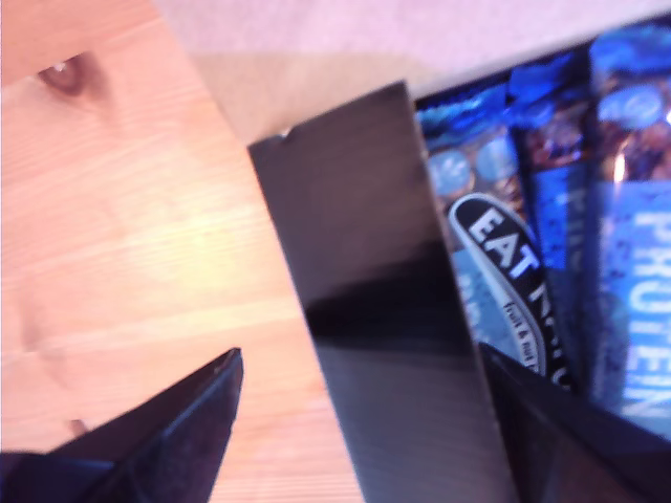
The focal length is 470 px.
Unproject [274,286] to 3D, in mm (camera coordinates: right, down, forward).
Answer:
(-33, 14, 231)

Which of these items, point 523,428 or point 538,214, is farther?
point 538,214

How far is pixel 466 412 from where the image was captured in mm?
118

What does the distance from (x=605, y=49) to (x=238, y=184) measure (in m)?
0.160

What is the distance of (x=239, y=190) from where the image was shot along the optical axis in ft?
0.734

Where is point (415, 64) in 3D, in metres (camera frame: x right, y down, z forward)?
(0.016, -0.041, 0.102)

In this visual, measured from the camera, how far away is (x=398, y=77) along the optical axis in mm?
104

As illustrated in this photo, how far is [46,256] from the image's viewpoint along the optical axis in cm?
26.8

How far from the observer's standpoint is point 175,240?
0.790ft

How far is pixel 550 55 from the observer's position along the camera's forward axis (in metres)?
0.114

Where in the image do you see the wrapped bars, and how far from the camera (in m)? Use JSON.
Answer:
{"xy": [629, 263], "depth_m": 0.113}

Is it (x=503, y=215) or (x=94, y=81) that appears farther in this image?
(x=94, y=81)

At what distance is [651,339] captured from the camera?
11.4 centimetres

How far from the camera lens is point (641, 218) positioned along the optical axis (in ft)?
0.358

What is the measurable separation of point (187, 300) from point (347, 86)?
17.4 centimetres

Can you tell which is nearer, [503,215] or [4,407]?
[503,215]

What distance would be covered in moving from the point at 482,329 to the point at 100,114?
8.26 inches
